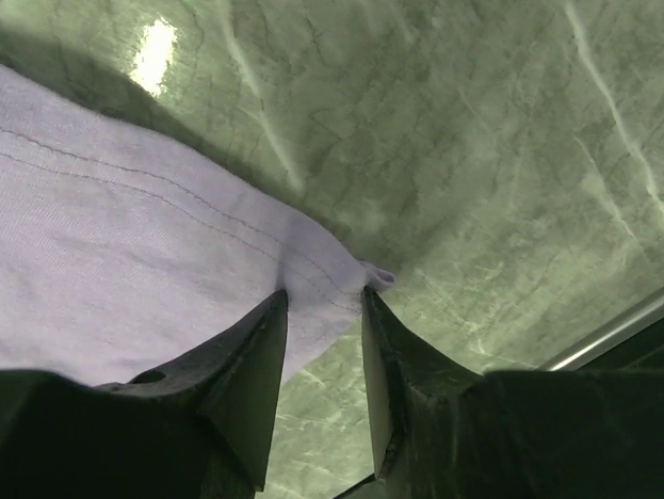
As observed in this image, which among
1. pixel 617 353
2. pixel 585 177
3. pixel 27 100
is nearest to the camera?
pixel 27 100

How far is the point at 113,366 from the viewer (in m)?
0.169

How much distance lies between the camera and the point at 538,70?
10.2cm

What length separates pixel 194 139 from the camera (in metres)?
0.111

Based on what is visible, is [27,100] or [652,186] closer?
[27,100]

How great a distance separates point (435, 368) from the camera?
0.080 metres

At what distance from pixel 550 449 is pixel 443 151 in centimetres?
9.7

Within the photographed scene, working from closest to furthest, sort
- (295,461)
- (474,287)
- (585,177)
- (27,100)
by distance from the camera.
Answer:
(27,100)
(585,177)
(474,287)
(295,461)

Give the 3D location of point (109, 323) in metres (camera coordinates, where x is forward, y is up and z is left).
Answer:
(0.152, -0.027, 0.081)

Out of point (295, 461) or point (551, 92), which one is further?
point (295, 461)

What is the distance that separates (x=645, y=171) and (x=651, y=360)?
9.2 cm

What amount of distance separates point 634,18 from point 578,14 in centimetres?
1.4

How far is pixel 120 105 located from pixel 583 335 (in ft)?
0.612

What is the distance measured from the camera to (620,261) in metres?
0.146

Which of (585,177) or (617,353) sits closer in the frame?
(585,177)

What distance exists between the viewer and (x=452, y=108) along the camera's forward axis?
4.24 inches

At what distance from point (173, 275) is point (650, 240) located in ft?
0.528

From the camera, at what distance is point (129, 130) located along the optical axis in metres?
0.103

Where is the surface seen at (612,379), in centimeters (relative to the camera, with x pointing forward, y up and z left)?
(3.3, -1.0, -2.3)

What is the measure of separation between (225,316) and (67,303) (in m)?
0.053

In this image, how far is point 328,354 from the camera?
0.570 ft

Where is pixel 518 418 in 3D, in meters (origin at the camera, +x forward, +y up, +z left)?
(0.031, -0.013, -0.014)

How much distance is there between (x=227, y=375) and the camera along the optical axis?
3.02 inches
